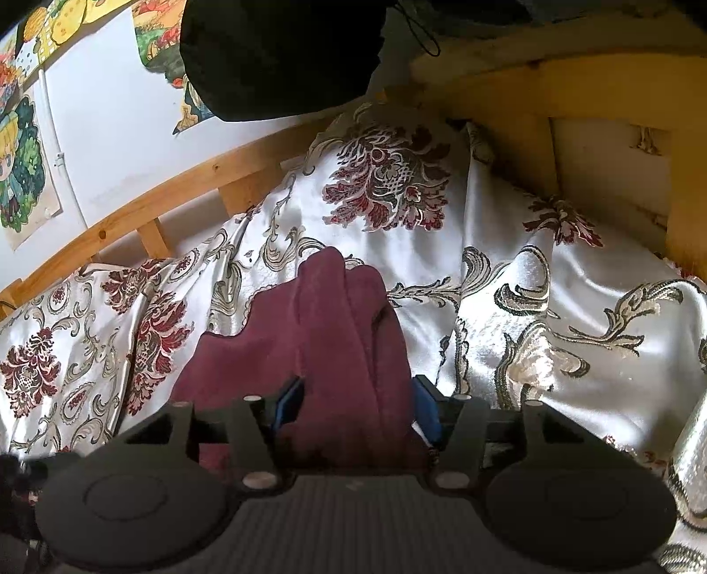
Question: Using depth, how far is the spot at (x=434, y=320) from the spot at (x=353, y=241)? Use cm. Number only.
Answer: 12.8

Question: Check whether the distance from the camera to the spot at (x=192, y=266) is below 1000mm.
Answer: yep

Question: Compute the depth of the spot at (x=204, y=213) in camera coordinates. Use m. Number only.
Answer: 0.552

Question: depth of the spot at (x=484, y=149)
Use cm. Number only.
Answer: 28.5

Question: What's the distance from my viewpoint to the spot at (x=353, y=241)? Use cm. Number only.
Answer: 30.5

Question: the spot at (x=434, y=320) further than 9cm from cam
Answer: yep

